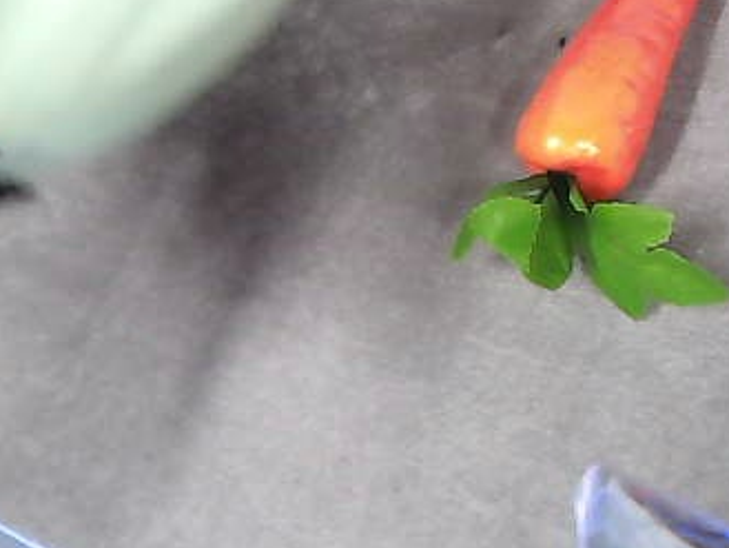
[request] In this image, which is closer: the carrot at column 621, row 49 or the spot at column 36, row 227?
[reply] the carrot at column 621, row 49
[request] What is the distance between the spot at column 577, row 191 and the carrot at column 621, row 49, measured point to point?
[reply] 5.3 centimeters
[request] How far does the spot at column 211, row 313 lie from the point of view of this shot?
[reply] 39.9 centimeters
[request] Measure the spot at column 36, row 227 to the spot at column 315, row 533, straight line.
[reply] 19.5 centimeters
[request] How long would a straight line from the spot at column 504, row 278 to the spot at column 701, row 256 be?
[reply] 6.4 centimeters
